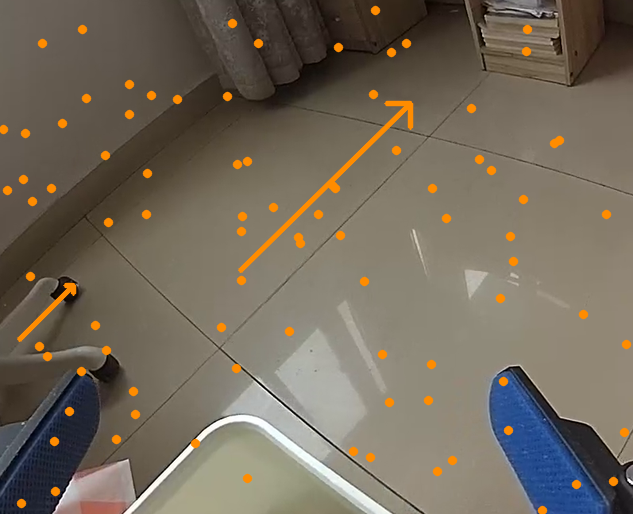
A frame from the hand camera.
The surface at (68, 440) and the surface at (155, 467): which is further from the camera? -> The surface at (155, 467)
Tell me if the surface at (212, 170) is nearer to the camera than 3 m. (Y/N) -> Y
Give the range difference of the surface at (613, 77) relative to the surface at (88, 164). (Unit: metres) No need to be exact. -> Approx. -0.36 m
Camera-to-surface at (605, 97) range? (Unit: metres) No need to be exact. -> Approx. 0.86 m
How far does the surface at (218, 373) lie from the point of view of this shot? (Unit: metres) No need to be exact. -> Approx. 0.75 m
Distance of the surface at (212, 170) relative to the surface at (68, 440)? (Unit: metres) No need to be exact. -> Approx. 1.14 m
